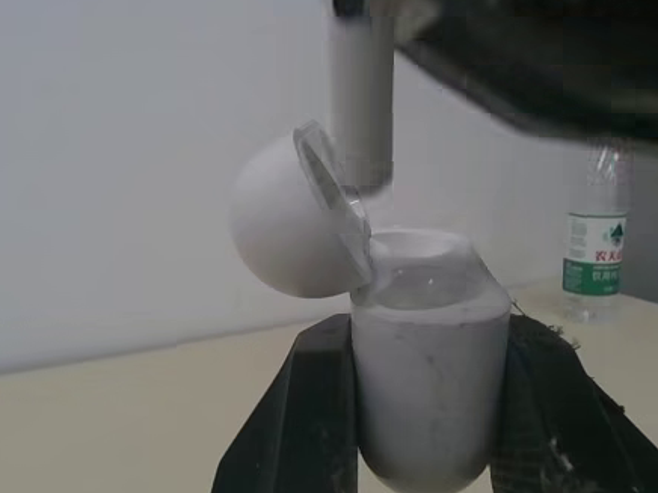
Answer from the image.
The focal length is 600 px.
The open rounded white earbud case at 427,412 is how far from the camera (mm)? 73
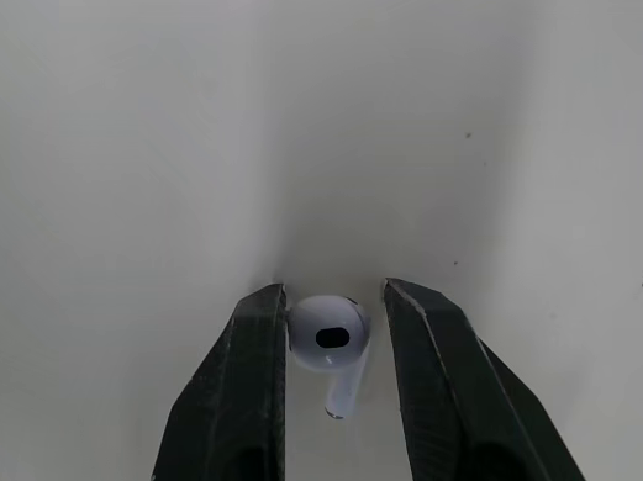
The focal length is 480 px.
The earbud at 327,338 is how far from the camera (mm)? 97
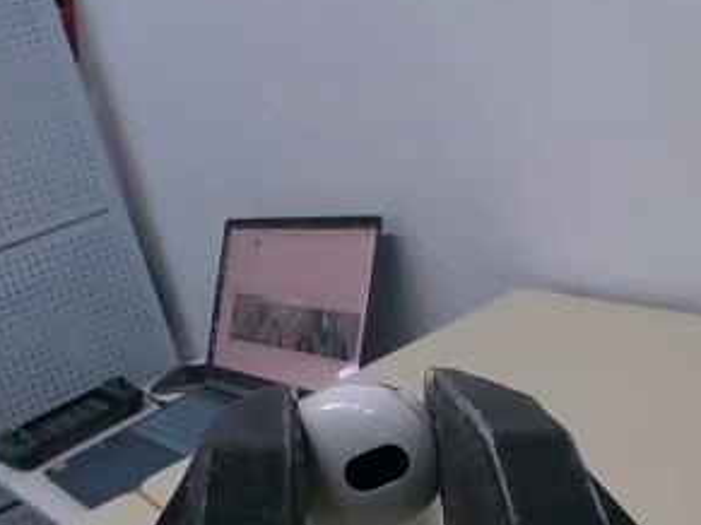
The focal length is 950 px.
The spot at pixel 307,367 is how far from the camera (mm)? 985
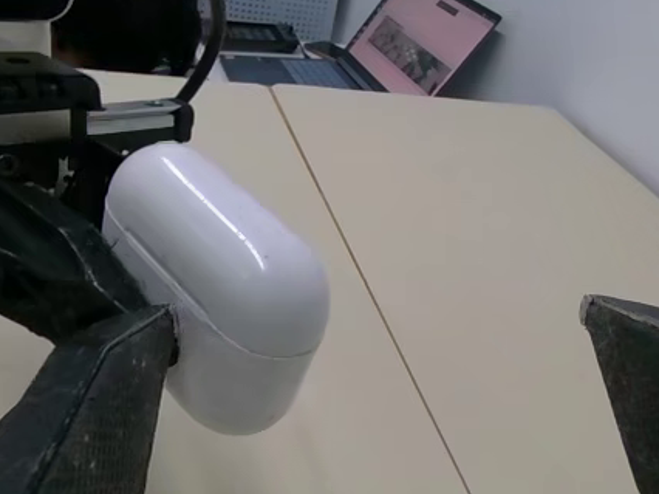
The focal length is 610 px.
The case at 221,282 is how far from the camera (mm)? 95
